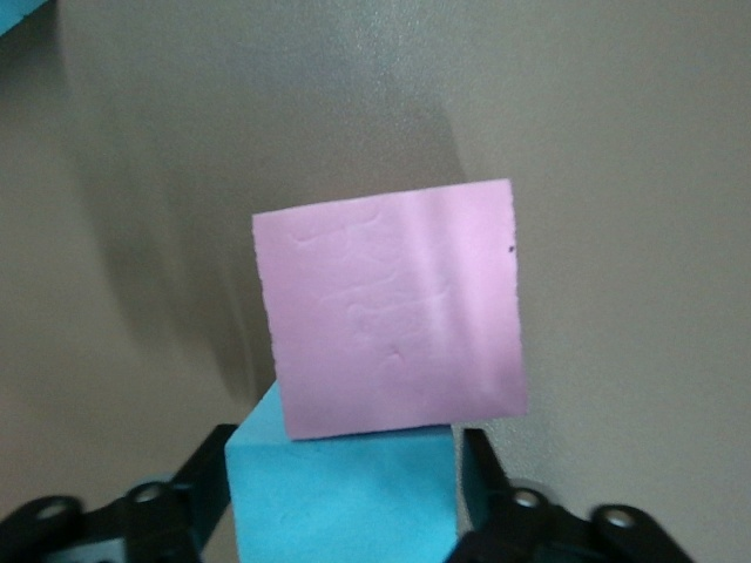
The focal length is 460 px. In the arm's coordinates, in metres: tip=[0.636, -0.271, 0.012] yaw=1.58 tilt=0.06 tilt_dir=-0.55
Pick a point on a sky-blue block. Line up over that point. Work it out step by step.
Sky-blue block: pixel (346, 494)
Going straight down, the gripper lands at: (350, 458)
Offset right in the picture: about 0.004 m
Offset up in the picture: about 0.014 m (as if seen from straight overhead; perspective puts the point's pixel below the landing spot)
Picture right, in the arm's axes = (cos(yaw), sin(yaw)) = (cos(1.58), sin(1.58)) = (-0.009, 1.000)
Picture up, in the arm's axes = (-sin(yaw), cos(yaw)) = (-1.000, -0.009)
Move = offset right * picture right + offset up * picture up = 0.004 * (-0.009, 1.000) + 0.014 * (-1.000, -0.009) = (-0.014, 0.004) m
New position = tip + move = (0.636, -0.271) + (-0.014, 0.004) = (0.622, -0.267) m
Length of the move = sqrt((-0.014)^2 + 0.004^2) = 0.015 m
Lined up already (within 0.02 m)? 0.015 < 0.02, so yes
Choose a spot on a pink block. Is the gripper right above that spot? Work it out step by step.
Pink block: pixel (393, 310)
Going straight down, the gripper lands at: (350, 458)
Offset right in the picture: about 0.017 m
Offset up in the picture: about 0.063 m
Picture right, in the arm's axes = (cos(yaw), sin(yaw)) = (cos(1.58), sin(1.58)) = (-0.009, 1.000)
Picture up, in the arm's axes = (-sin(yaw), cos(yaw)) = (-1.000, -0.009)
Move = offset right * picture right + offset up * picture up = 0.017 * (-0.009, 1.000) + 0.063 * (-1.000, -0.009) = (-0.063, 0.016) m
New position = tip + move = (0.636, -0.271) + (-0.063, 0.016) = (0.573, -0.255) m
Length of the move = sqrt((-0.063)^2 + 0.016^2) = 0.065 m
Lined up (within 0.02 m)? 0.065 >= 0.02, so no
